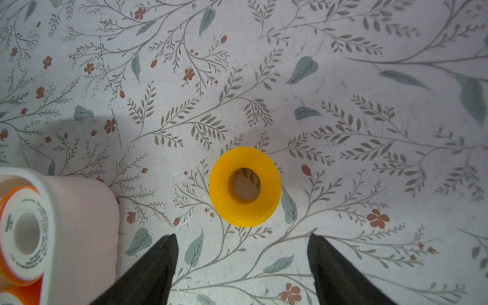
What is the fingertip distance to the small yellow sealing tape spool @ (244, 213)?
Answer:
3.8 centimetres
